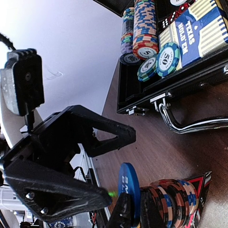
1. Teleop question: on the wrist feed, do I drive up or down to aim at the open black carry case near (202, 71)?
up
2. How far is the open black carry case near (202, 71) beyond where the jaws currently end, along the gripper axis, in millimeters?
54
3. Left or right of the gripper: the open black carry case near (202, 71)?
right
